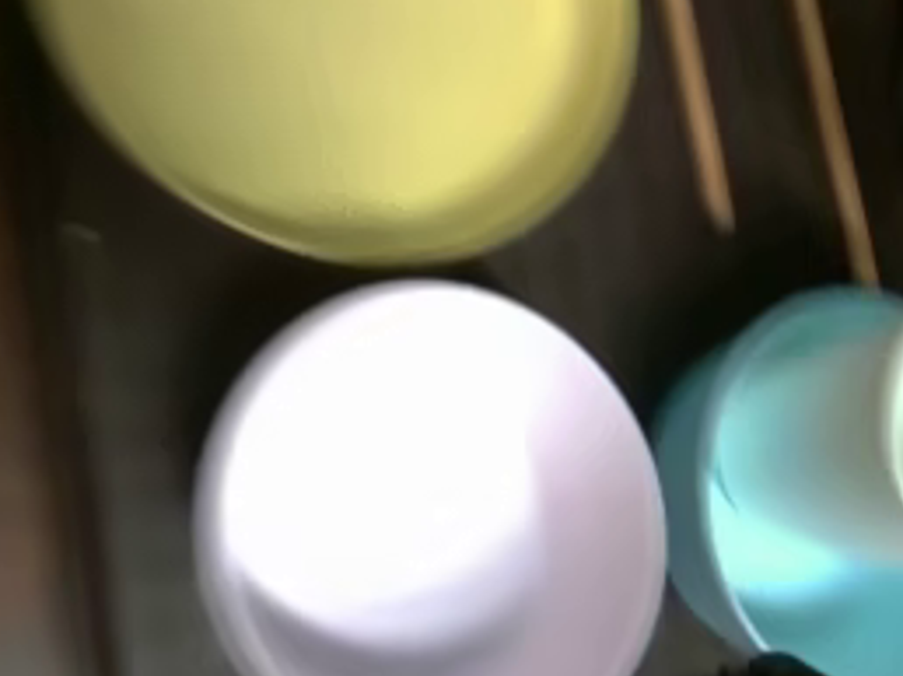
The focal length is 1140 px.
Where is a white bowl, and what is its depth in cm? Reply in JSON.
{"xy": [428, 520], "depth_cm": 31.6}
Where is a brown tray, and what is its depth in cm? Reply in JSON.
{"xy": [166, 295], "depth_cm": 31.8}
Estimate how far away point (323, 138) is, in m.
0.336
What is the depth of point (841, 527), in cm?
30.2
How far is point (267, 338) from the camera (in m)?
0.325
